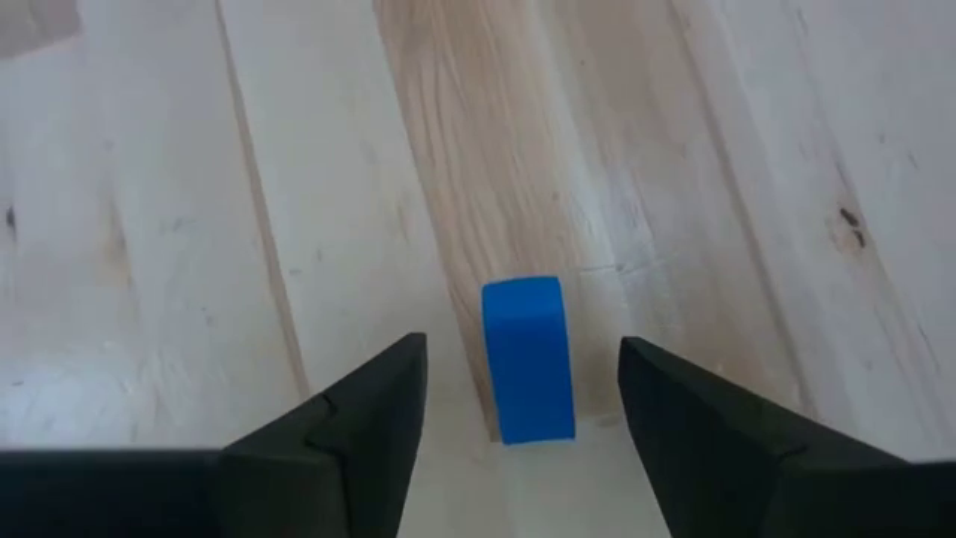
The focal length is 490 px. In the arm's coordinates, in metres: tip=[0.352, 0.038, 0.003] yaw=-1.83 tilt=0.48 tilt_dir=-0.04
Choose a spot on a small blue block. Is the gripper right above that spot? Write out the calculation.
Small blue block: at (526, 359)
Where the gripper would land: (527, 352)
Gap right in the image ≈ 0.000 m
Gap up in the image ≈ -0.001 m
Image right, in the arm's axes = (cos(yaw), sin(yaw)) = (cos(-1.83), sin(-1.83)) = (-0.256, -0.967)
Image up, in the arm's axes = (-sin(yaw), cos(yaw)) = (0.967, -0.256)
Move = gap right × image right + gap up × image up = 0.000 × (-0.256, -0.967) + (-0.001) × (0.967, -0.256) = (-0.001, 0.000) m
Goal = tip + move = (0.352, 0.038) + (-0.001, 0.000) = (0.351, 0.038) m
Length of the move = √((-0.001)² + 0.000²) = 0.001 m
Lined up (within 0.02 m)? 0.001 < 0.02, so yes
